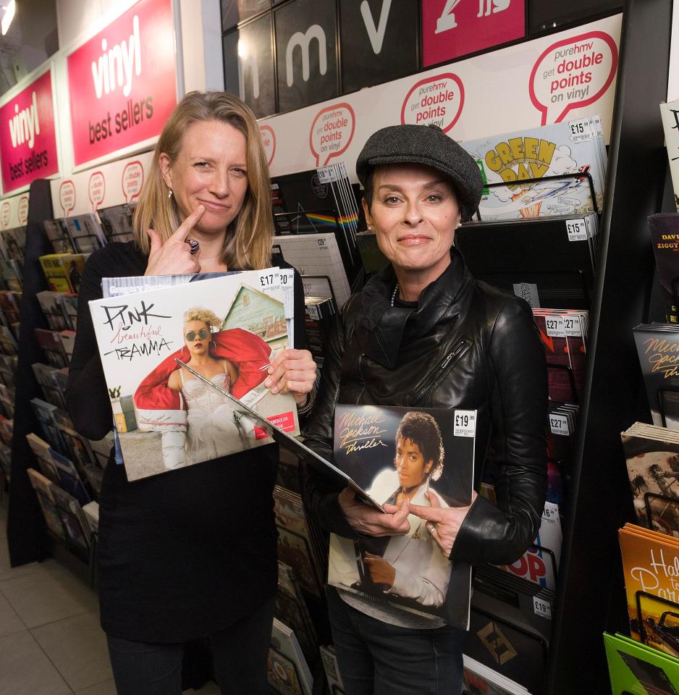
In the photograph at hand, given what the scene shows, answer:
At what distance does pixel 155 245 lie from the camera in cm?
138

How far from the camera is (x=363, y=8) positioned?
2053 mm

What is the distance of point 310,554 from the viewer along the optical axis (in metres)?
2.13

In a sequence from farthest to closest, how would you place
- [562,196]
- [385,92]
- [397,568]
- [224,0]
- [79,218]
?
1. [79,218]
2. [224,0]
3. [385,92]
4. [562,196]
5. [397,568]

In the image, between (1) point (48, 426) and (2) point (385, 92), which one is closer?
(2) point (385, 92)

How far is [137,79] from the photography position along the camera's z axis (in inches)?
122

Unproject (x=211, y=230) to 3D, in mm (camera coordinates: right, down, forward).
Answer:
(-298, -272, 1445)

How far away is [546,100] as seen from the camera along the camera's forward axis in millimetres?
1532

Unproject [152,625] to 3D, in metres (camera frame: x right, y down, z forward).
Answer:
(-0.41, 0.61, 1.37)

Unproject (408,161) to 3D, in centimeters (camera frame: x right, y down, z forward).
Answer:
(12, -32, 108)

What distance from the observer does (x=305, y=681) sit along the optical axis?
2.22 m

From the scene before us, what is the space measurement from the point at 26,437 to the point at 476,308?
3.48 m

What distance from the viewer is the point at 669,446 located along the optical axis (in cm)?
110

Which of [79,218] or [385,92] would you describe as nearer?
[385,92]

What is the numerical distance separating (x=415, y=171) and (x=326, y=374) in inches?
18.5

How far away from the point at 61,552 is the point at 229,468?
118 inches

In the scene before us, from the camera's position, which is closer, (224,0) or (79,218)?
(224,0)

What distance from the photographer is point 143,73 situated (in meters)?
3.01

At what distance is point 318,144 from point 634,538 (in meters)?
1.60

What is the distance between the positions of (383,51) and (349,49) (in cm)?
19

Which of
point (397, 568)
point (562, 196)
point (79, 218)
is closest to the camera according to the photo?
point (397, 568)

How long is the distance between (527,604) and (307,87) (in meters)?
1.83

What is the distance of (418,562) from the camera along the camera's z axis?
1.13 m
